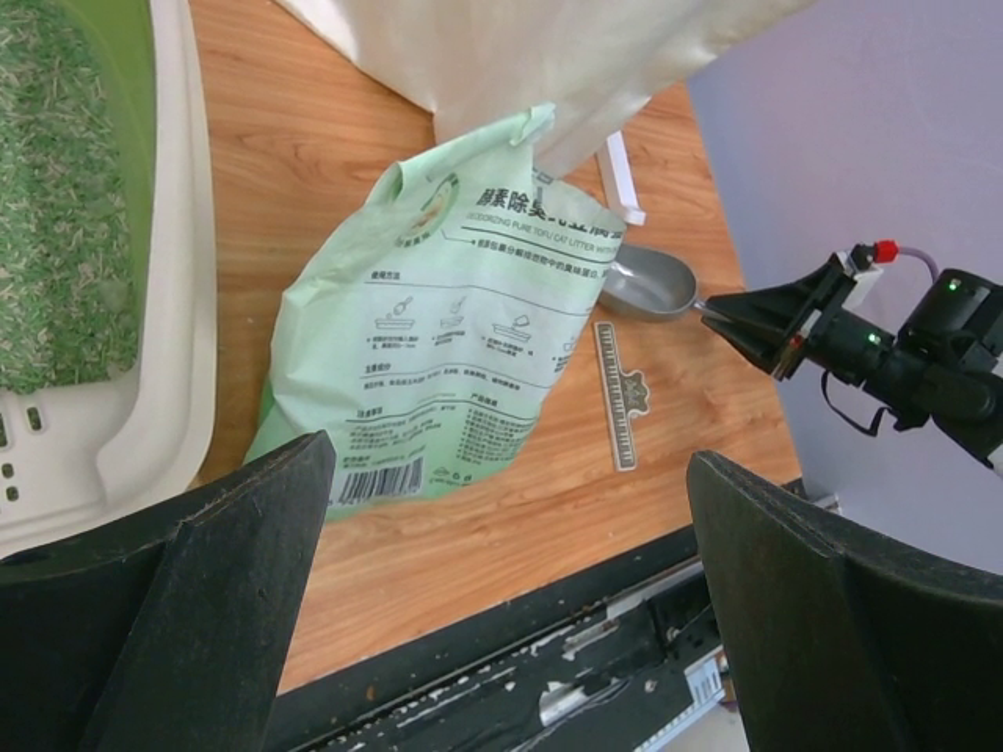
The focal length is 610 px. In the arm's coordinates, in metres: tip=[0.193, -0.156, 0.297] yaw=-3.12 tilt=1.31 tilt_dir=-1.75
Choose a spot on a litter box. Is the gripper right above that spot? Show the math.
Litter box: at (91, 453)
Spot straight below the gripper: (228, 546)
Gap right in the image ≈ -0.082 m
Gap up in the image ≈ 0.026 m
Image right, in the arm's axes = (cos(yaw), sin(yaw)) = (cos(-3.12), sin(-3.12)) = (-1.000, -0.022)
Image up, in the arm's axes = (-sin(yaw), cos(yaw)) = (0.022, -1.000)
Move = gap right · image right + gap up · image up = -0.082 · (-1.000, -0.022) + 0.026 · (0.022, -1.000) = (0.083, -0.024) m
Target = tip + move = (0.193, -0.156) + (0.083, -0.024) = (0.276, -0.180) m
Length of the move = √(0.083² + (-0.024)²) = 0.086 m
Lined up (within 0.02 m)? 0.086 ≥ 0.02, so no
